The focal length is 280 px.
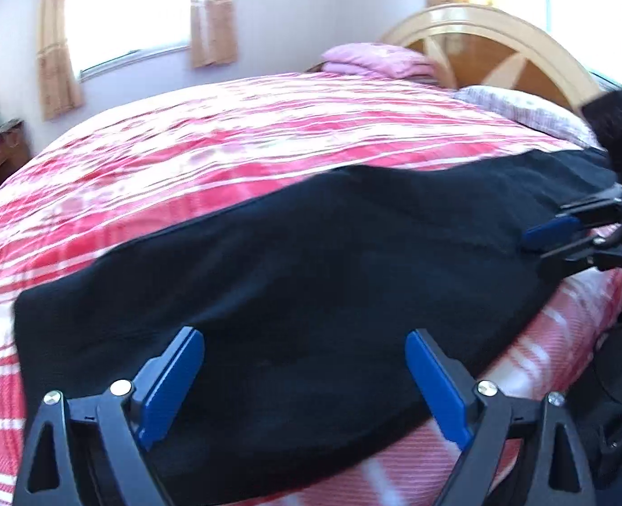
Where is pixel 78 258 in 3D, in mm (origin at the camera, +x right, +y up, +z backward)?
(-184, -4, -161)

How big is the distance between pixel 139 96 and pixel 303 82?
5.286 feet

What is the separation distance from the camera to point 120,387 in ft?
0.20

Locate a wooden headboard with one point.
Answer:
[491, 51]

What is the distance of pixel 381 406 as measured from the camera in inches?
4.27

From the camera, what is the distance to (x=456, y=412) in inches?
2.50

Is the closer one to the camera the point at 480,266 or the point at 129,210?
the point at 480,266

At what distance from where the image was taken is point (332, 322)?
13.6 centimetres

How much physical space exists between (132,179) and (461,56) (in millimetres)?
1596

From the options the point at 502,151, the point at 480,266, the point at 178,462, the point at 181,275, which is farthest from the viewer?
the point at 502,151

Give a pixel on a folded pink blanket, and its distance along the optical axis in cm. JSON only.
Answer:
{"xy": [379, 60], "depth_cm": 109.2}

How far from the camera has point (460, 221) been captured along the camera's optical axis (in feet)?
0.63

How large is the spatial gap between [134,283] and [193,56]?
2.23m

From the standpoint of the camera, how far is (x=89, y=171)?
0.31 m

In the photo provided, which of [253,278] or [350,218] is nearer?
[253,278]

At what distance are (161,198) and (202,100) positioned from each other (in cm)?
64.5

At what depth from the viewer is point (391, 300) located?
0.15 meters

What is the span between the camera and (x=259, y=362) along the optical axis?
0.398ft

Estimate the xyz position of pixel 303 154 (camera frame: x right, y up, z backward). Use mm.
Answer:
(-9, 114, -305)
